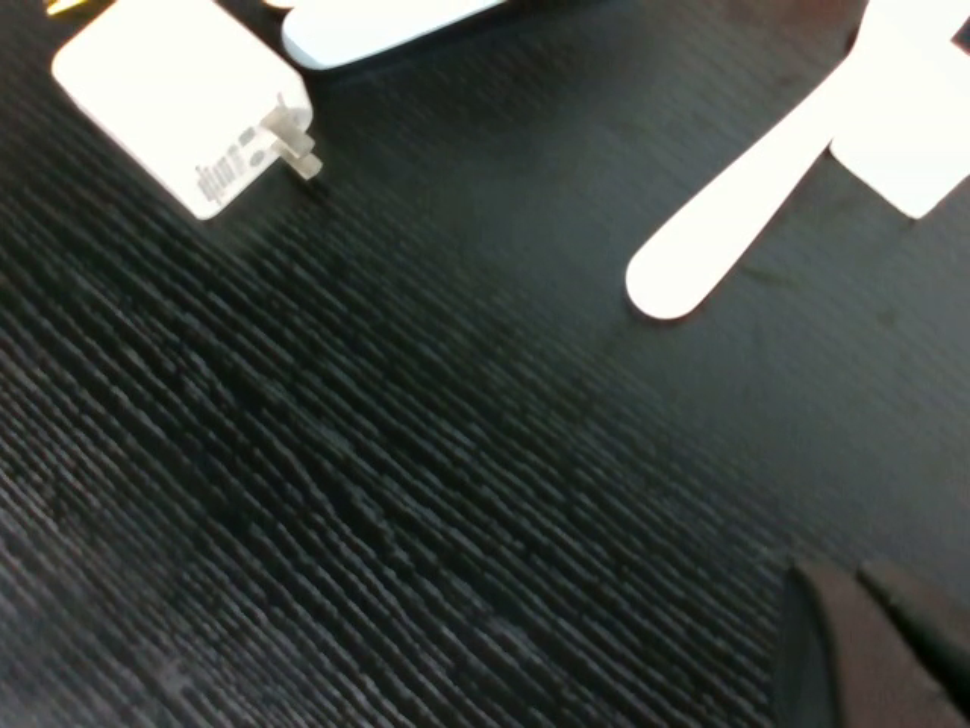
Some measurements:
How far should the jaws open to grab the white handle @ x=672, y=273?
1) 4 millimetres
2) 9 millimetres
3) 19 millimetres
4) 2 millimetres

3)

What depth does the camera see the white handle @ x=672, y=273 at?
1) 266 millimetres
2) 466 millimetres

1)

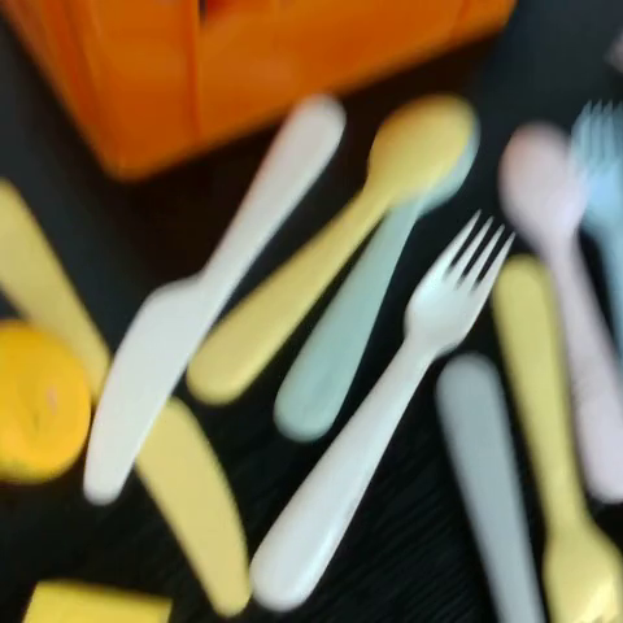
What depth does the camera see the white handle @ x=309, y=135 at?
1) 331 millimetres
2) 205 millimetres

1)

